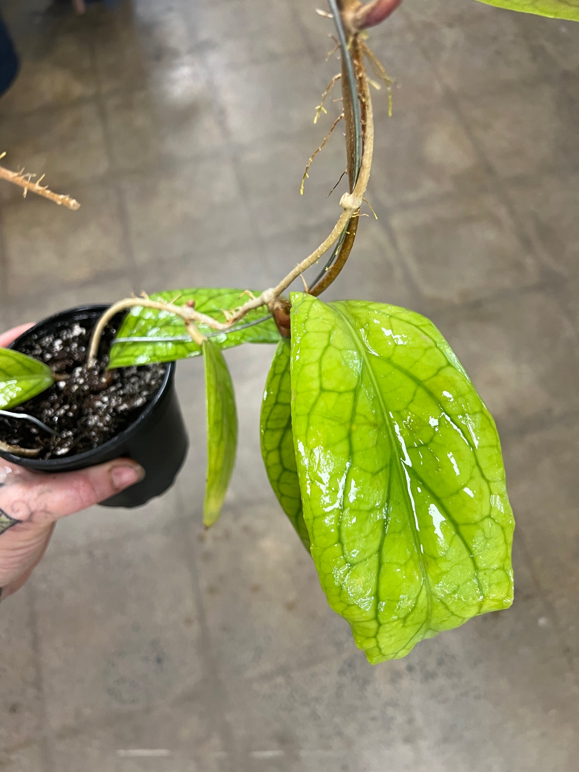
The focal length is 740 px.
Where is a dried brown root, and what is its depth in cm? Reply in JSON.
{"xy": [318, 150], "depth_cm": 31.9}
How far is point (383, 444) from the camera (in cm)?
35.7
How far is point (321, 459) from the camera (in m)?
0.333
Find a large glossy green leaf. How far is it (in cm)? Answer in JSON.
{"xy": [396, 475], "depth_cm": 36.0}
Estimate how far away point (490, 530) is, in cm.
35.1
